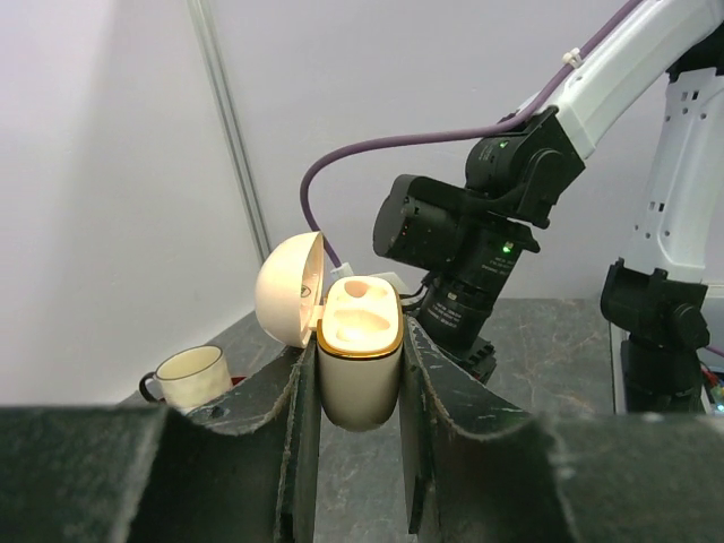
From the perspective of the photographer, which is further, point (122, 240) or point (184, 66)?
point (184, 66)

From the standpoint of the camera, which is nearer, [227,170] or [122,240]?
[122,240]

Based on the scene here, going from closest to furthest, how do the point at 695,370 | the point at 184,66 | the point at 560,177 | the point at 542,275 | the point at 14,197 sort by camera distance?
the point at 560,177 → the point at 695,370 → the point at 14,197 → the point at 542,275 → the point at 184,66

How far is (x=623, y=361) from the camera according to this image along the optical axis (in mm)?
505

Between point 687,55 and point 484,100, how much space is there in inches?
14.63

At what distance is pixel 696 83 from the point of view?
39.5cm

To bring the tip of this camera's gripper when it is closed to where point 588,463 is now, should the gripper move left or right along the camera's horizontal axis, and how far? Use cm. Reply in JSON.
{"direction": "right", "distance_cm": 1.8}

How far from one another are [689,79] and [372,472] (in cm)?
48.7

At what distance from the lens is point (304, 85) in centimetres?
87.3

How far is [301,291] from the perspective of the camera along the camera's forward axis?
4.43 inches

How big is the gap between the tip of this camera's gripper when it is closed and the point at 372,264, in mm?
797

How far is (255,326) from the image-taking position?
2.968ft

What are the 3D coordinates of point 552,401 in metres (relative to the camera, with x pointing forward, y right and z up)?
(0.521, 0.217, -0.151)

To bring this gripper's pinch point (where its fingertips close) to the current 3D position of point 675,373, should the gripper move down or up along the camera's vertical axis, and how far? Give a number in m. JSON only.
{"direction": "down", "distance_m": 0.086}

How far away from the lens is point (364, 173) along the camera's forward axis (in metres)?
0.884

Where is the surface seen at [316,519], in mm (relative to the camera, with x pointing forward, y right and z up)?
(425, -51, -237)

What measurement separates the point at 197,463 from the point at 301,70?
929mm

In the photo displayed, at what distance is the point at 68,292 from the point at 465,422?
773 mm

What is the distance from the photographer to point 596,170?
2.346ft

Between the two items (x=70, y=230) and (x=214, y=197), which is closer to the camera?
(x=70, y=230)

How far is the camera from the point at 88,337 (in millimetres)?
703

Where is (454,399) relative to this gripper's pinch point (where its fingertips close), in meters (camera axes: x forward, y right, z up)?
(-0.065, 0.018, -0.005)

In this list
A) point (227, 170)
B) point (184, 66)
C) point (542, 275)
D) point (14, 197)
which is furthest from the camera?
point (227, 170)

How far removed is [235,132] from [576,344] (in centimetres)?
79.3

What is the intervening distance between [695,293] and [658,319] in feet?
0.149

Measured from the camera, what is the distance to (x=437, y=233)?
332 millimetres

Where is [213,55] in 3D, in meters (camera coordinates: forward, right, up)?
(0.917, -0.324, 0.454)
